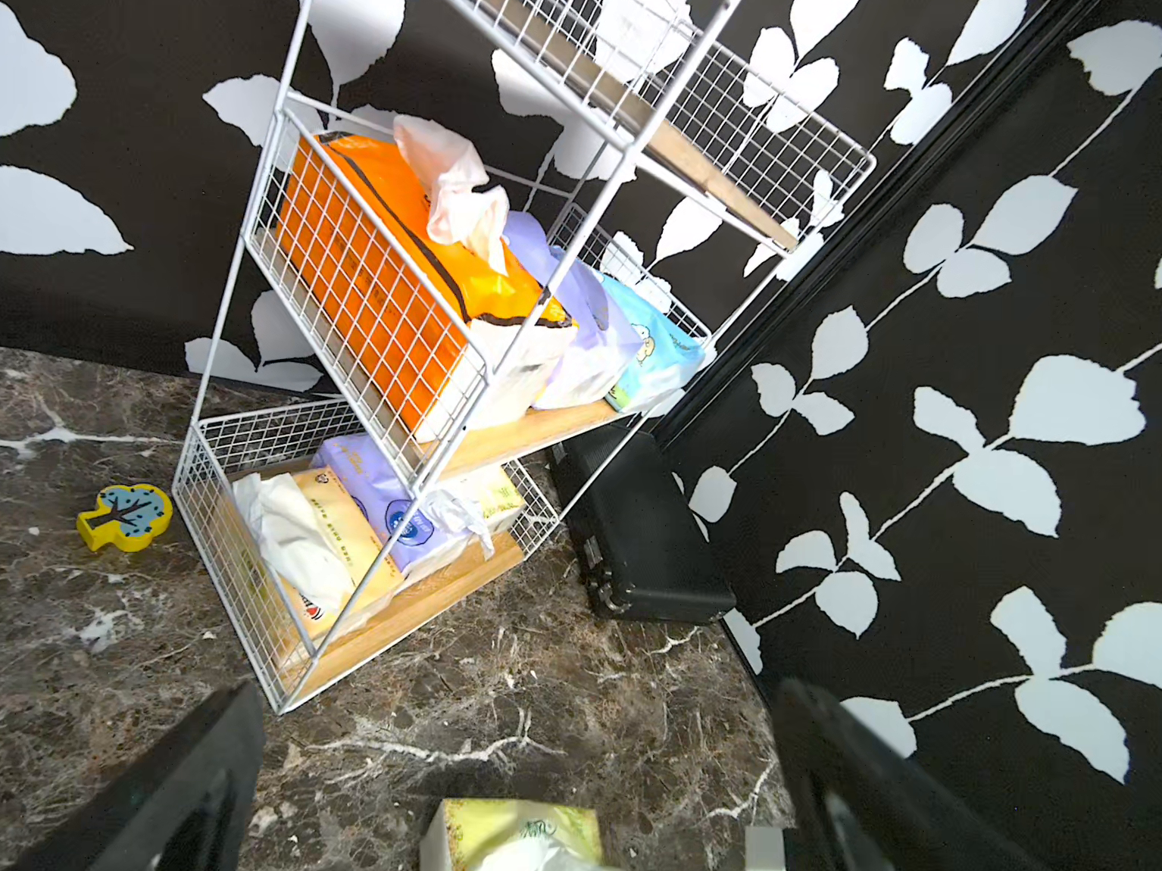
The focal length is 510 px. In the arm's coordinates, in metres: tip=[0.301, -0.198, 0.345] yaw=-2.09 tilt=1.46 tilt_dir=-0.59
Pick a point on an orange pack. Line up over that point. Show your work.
Orange pack: pixel (387, 316)
Going straight down, the gripper lands: below the image
Gap right in the image ≈ -0.054 m
Gap up in the image ≈ 0.183 m
Image right, in the arm's axes = (cos(yaw), sin(yaw)) = (cos(-2.09), sin(-2.09)) = (-0.496, -0.868)
Image up, in the arm's axes = (-sin(yaw), cos(yaw)) = (0.868, -0.496)
Move = gap right · image right + gap up · image up = -0.054 · (-0.496, -0.868) + 0.183 · (0.868, -0.496) = (0.186, -0.044) m
New position = tip + move = (0.301, -0.198) + (0.186, -0.044) = (0.487, -0.242) m
Distance to move = √(0.186² + (-0.044)²) = 0.191 m
Already lined up (within 0.02 m)? 0.191 ≥ 0.02, so no
